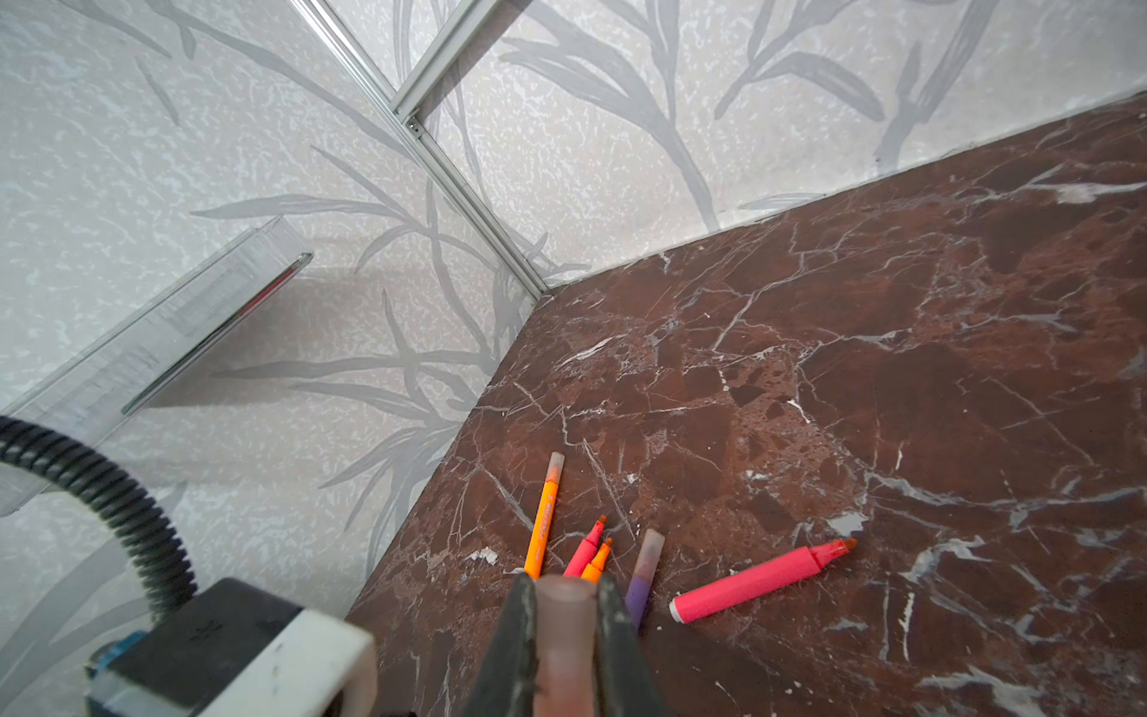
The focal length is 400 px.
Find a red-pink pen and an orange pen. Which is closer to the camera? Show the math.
Red-pink pen: pixel (806, 561), depth ≈ 24.7 cm
Orange pen: pixel (535, 554), depth ≈ 38.6 cm
Comparison: 24.7 < 38.6
Closer to the camera: red-pink pen
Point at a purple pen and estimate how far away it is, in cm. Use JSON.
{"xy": [651, 546], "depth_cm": 31.9}
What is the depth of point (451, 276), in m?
0.760
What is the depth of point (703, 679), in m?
0.253
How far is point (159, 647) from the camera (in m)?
0.087
